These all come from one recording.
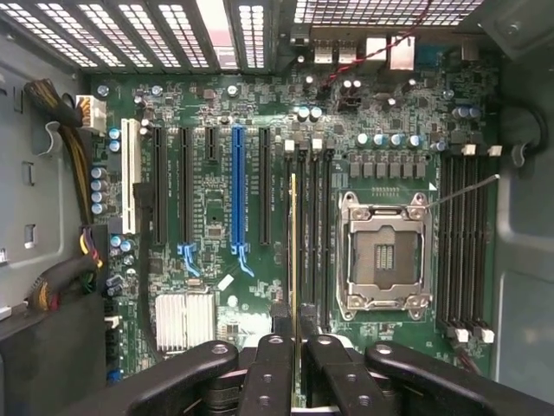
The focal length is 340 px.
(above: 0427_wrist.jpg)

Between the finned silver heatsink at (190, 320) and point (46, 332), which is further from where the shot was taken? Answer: The finned silver heatsink at (190, 320).
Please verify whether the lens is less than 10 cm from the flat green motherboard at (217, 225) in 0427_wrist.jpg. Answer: No.
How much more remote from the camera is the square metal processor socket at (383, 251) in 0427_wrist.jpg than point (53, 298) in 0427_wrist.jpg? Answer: ~6.9 cm.
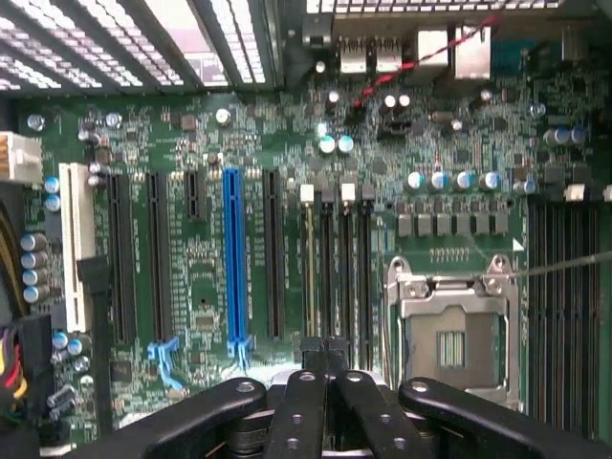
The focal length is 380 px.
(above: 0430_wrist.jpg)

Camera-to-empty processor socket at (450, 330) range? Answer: ~20.4 cm.
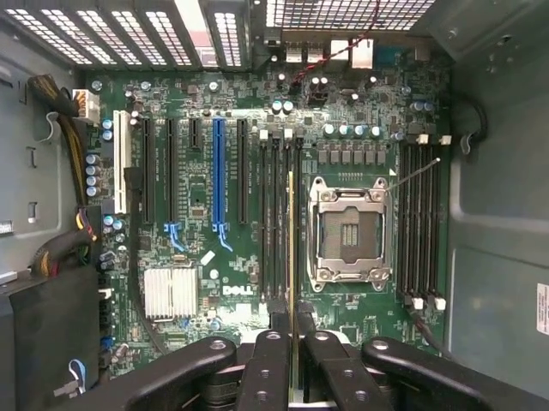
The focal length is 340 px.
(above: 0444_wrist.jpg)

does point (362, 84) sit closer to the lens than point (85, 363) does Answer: No.
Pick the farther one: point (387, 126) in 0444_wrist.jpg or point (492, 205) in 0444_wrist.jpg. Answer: Point (387, 126) in 0444_wrist.jpg.
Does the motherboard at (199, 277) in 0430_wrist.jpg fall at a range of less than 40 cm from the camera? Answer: Yes.
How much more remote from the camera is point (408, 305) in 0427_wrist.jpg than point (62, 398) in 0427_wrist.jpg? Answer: ~7.4 cm.
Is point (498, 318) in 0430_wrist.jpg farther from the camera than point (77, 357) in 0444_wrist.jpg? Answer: No.
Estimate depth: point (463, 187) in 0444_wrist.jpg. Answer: ~29.4 cm.
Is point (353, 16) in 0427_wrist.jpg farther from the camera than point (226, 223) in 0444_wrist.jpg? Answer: No.
